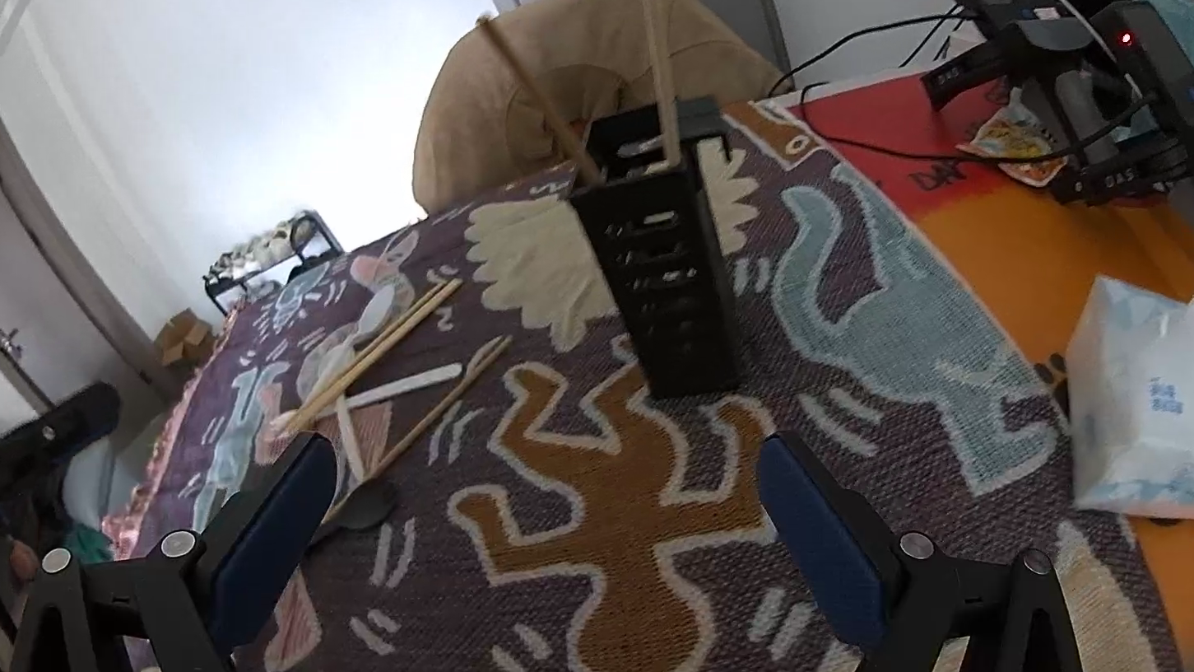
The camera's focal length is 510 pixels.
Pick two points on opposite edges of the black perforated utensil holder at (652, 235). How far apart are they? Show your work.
True size ≈ 14.1 cm
Edge pixels: (642, 108), (676, 396)
Size in pixels = √((676 − 642)² + (396 − 108)²) = 290 px
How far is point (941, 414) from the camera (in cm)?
16.6
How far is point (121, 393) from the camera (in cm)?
212.6
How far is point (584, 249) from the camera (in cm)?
38.4
